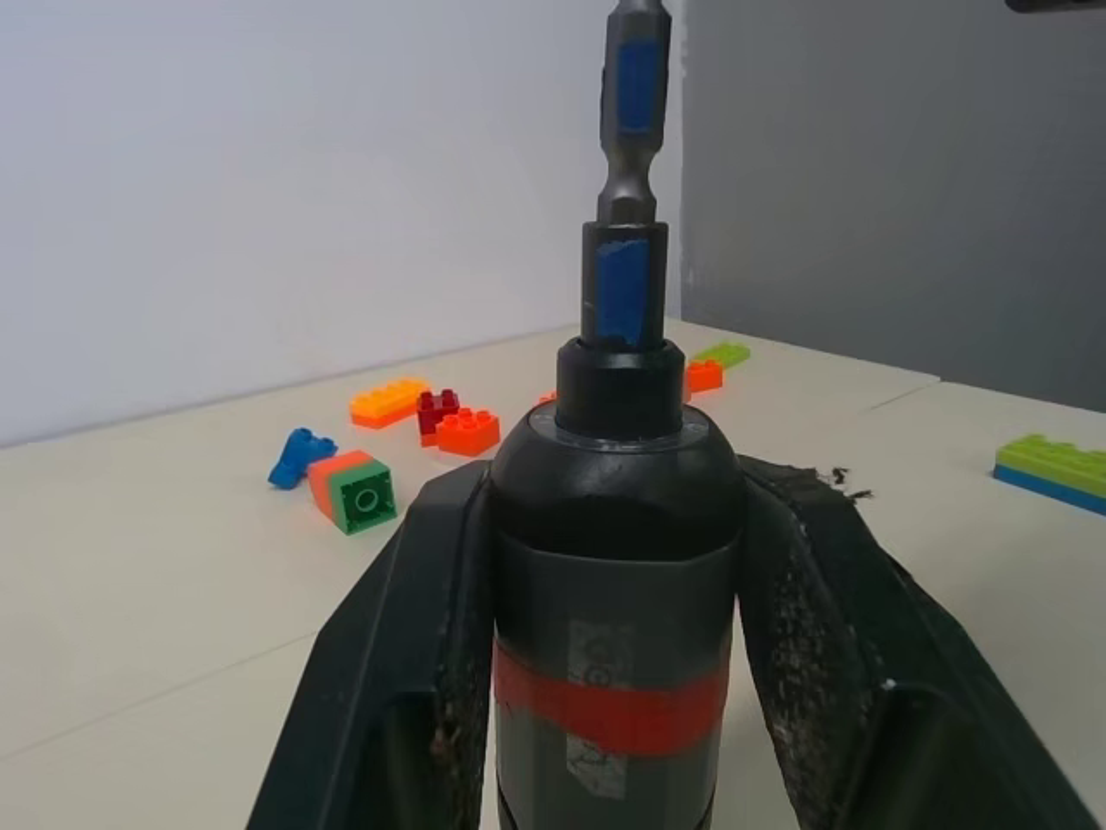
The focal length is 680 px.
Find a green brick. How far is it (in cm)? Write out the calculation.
Location: (363, 497)
Opposite edges: (356, 467), (367, 528)
Apparent size = sqrt((367 - 356)**2 + (528 - 467)**2) = 62 px
Physical size ~ 3.6 cm
Depth = focal length * physical size / apparent size = 680 * 3.6 / 62 = 39.5 cm
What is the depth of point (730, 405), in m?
0.540
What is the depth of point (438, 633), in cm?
6.3
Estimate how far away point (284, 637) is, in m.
0.296
